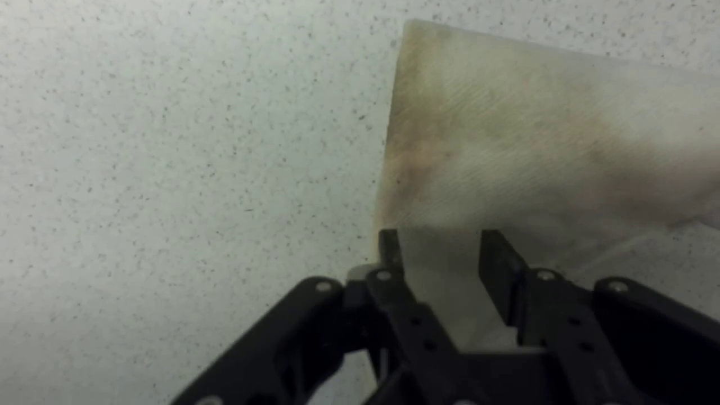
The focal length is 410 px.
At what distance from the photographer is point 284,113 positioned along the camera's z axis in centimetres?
20.1

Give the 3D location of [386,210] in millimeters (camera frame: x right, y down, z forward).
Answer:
(13, 4, 204)

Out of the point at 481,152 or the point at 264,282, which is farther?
the point at 264,282

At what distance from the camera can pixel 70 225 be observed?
23.4cm

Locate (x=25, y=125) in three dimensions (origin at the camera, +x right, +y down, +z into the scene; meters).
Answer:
(-0.177, -0.041, 0.217)

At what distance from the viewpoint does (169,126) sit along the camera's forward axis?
0.209m

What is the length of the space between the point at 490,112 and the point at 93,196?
211 mm

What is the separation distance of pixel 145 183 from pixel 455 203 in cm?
16.2

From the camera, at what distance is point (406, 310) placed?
0.102 metres

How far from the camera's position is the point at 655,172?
7.05 inches

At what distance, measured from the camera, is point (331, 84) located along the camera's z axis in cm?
19.4

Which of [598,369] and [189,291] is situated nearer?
[598,369]

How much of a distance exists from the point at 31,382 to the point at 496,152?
327mm

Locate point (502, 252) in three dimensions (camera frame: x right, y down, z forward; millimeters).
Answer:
(50, 17, 145)

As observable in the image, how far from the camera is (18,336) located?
264 millimetres

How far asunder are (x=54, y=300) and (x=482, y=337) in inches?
9.99

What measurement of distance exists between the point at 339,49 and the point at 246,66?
4.5cm

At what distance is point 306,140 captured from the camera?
0.667 ft

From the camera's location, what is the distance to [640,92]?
0.580 feet

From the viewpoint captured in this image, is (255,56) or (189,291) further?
(189,291)

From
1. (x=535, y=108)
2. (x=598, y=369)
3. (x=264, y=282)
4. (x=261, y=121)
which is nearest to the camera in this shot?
(x=598, y=369)

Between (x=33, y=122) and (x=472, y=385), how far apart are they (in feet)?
0.819

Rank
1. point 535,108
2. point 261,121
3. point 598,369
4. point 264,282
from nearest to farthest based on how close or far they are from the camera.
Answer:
point 598,369, point 535,108, point 261,121, point 264,282
